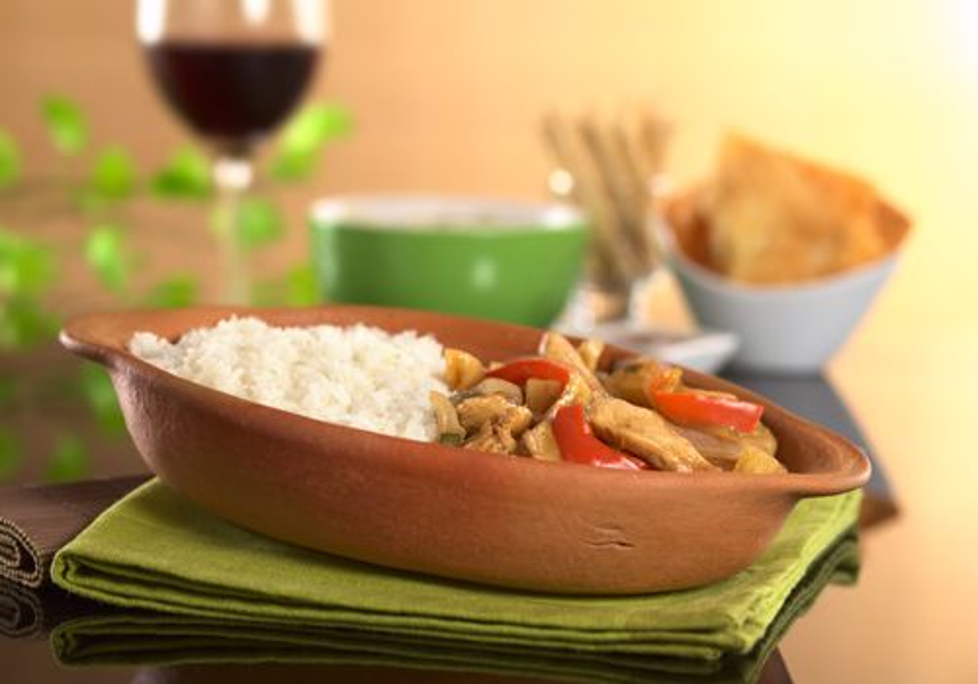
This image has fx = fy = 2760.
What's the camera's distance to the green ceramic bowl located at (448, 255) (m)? ~1.371 m
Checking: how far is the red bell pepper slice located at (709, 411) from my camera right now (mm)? ~865 mm
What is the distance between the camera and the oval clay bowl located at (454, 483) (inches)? ~31.0 in
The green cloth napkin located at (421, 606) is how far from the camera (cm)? ~79.9 cm
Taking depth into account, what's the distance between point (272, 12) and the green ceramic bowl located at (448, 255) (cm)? ~19.6 cm
